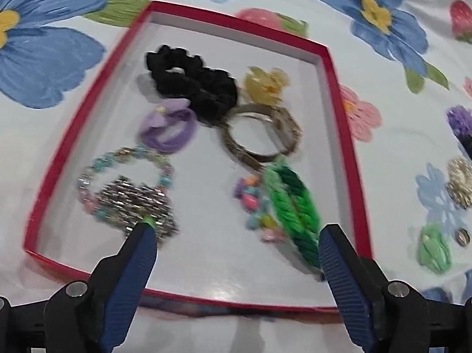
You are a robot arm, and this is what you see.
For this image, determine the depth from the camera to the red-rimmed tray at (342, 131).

26.1 cm

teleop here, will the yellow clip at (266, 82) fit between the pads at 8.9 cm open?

yes

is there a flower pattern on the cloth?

yes, there is

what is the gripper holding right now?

nothing, it's empty

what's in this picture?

a white tray with a red rim holds hair accessories and jewelry on a flowery cloth, with two dark gripper fingers in front.

